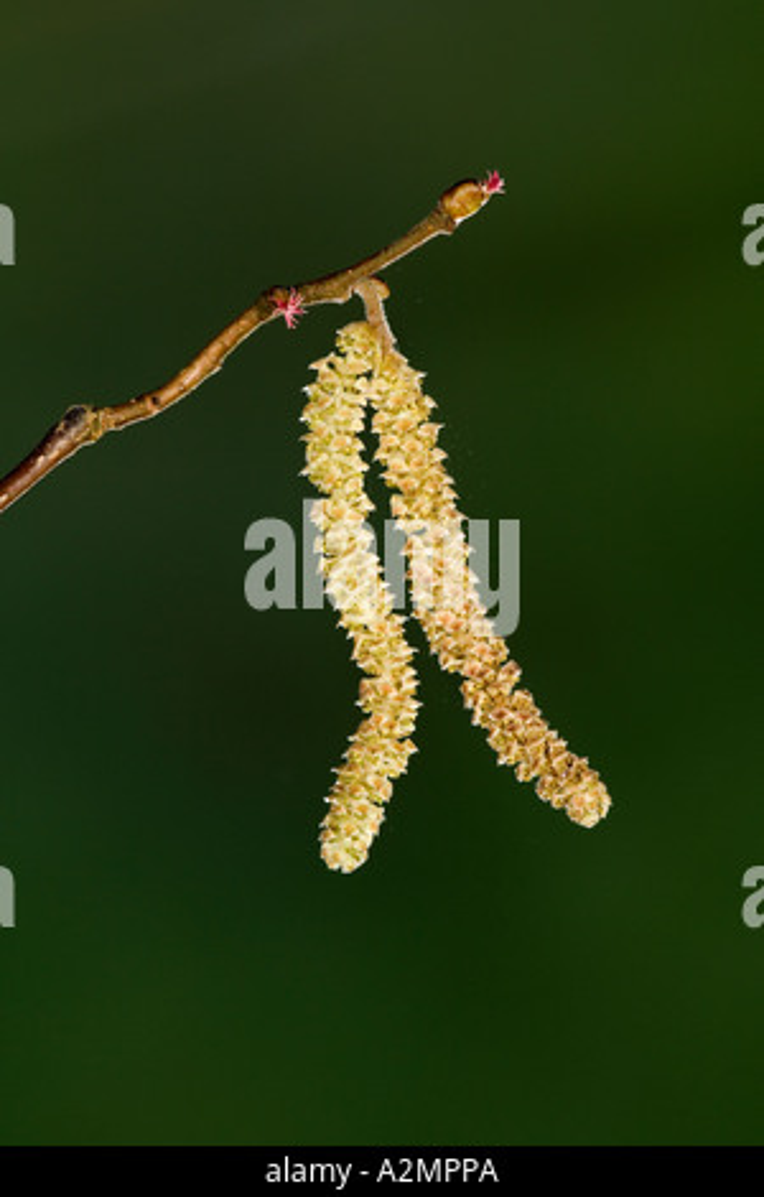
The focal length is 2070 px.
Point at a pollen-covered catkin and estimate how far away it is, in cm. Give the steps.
Pixel: (355, 604)
Opposite edges: (339, 334), (365, 859)
Size in the image = √((365 − 339)² + (859 − 334)²) = 526 px
Physical size ≈ 5.0 cm
Depth = focal length × physical size ÷ size in the image = 2070 × 5.0 ÷ 526 = 19.7 cm
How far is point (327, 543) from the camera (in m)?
0.195
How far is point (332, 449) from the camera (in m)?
0.192
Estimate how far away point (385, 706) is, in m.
0.199
